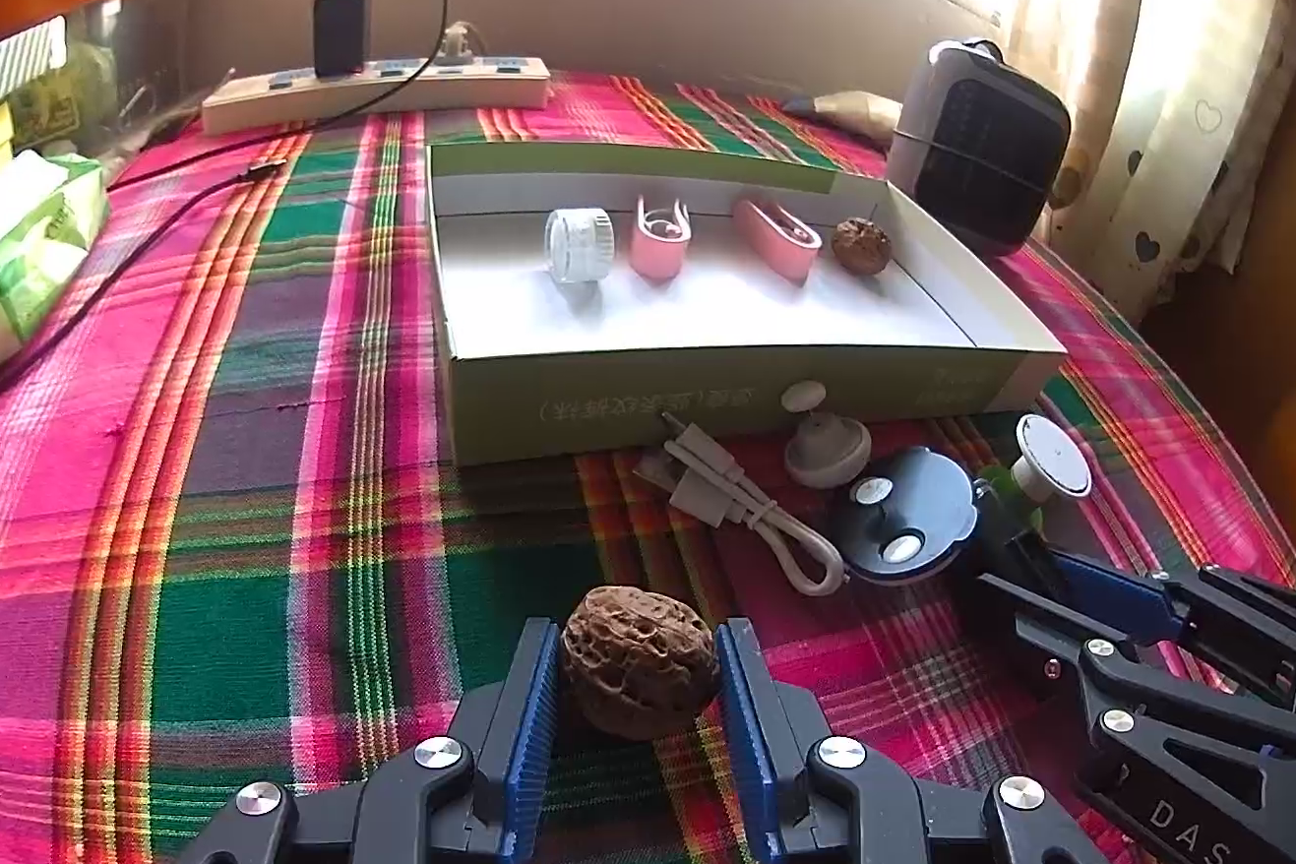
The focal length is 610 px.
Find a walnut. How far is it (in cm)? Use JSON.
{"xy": [638, 659], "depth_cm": 10.3}
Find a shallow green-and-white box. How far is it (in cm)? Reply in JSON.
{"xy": [545, 366], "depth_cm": 13.4}
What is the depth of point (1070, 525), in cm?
18.9
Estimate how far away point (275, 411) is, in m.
0.155
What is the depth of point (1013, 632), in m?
0.127
